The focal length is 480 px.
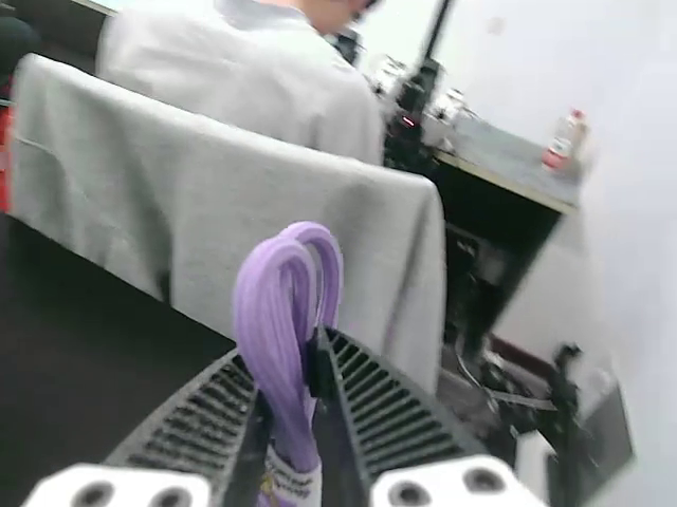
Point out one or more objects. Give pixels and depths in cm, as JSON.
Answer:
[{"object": "grey-draped chair", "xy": [189, 191], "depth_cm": 56.5}]

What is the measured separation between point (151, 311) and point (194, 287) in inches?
2.24

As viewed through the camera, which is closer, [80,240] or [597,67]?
[80,240]

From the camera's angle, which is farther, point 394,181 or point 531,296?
point 531,296

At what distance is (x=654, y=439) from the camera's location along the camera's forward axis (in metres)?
1.029

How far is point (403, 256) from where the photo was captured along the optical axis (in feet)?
1.854

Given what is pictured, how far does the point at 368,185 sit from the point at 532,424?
124.1 cm

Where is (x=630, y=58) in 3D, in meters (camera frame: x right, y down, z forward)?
(1.049, -0.664, 1.678)

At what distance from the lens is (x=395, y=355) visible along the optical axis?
636mm

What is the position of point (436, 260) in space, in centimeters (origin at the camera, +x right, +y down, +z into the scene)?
(12.8, 1.5, 58.4)

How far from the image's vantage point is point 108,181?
573 millimetres

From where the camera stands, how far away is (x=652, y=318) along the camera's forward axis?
1274 mm

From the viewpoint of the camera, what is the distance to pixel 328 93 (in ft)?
2.124

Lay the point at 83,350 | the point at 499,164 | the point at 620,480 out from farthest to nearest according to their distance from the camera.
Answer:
the point at 499,164 > the point at 620,480 > the point at 83,350

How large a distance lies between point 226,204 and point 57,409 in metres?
0.268

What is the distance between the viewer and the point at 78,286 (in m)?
0.594

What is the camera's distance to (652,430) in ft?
3.452

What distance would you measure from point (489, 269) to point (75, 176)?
1644mm
